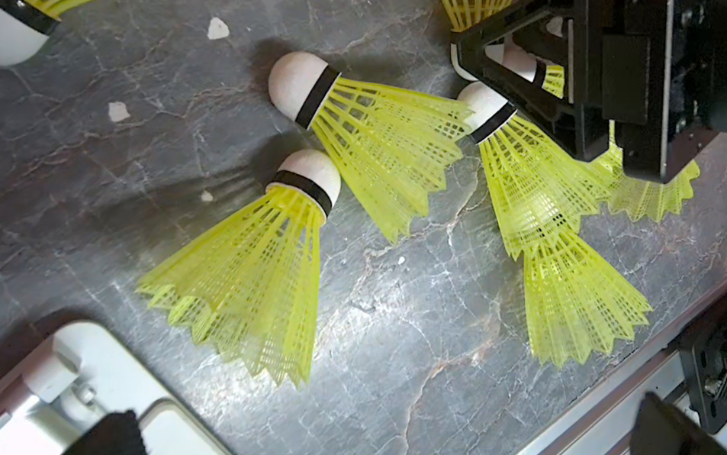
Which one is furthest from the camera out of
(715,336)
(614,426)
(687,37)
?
(715,336)

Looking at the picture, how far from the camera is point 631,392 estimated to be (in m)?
0.34

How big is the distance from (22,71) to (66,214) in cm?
4.9

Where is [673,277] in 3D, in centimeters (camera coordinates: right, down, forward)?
(21.7, 3.1, 35.8)

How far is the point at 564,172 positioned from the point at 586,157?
6.8 centimetres

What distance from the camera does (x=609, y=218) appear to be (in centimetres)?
32.4

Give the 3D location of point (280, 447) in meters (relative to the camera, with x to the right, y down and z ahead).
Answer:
(-0.034, 0.084, 0.234)

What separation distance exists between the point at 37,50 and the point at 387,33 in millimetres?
143

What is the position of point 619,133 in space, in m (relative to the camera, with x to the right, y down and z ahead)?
(0.083, -0.029, 0.161)

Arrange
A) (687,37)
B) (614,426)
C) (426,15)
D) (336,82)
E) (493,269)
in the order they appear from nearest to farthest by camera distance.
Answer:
(687,37) < (336,82) < (426,15) < (493,269) < (614,426)

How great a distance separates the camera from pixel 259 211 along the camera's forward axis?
19.3cm

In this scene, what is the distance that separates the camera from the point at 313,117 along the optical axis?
0.20 meters

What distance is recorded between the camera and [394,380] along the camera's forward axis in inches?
10.14

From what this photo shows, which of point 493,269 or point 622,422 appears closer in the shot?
point 493,269

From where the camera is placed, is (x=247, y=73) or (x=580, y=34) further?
(x=247, y=73)

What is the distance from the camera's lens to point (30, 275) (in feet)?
0.61

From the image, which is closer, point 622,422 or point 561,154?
point 561,154

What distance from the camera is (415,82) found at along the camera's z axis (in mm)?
250

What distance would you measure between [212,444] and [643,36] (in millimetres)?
199

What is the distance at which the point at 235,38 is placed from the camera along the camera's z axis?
208 mm

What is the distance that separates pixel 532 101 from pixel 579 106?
3.1cm

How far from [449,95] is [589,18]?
0.349 feet

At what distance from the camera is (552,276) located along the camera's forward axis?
0.26 meters
